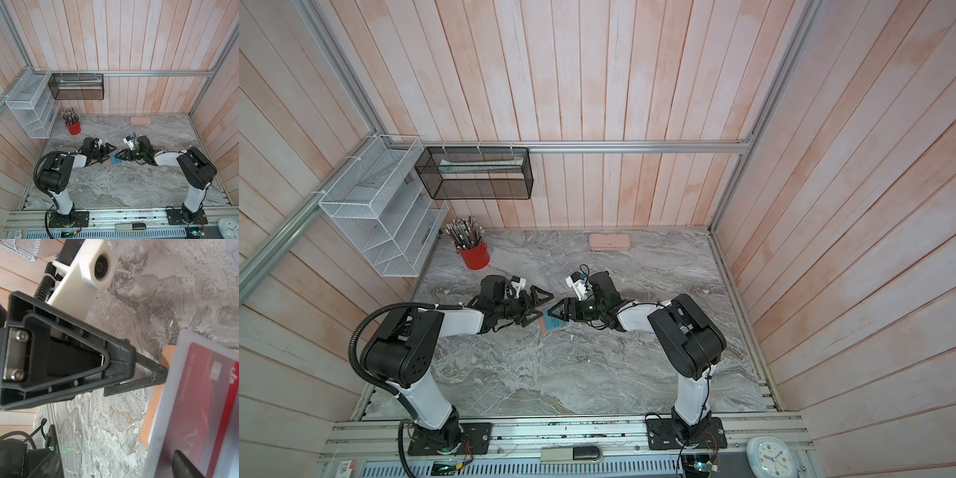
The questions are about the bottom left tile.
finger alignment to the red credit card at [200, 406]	Right: 0.054 m and up: 0.022 m
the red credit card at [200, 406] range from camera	0.102 m
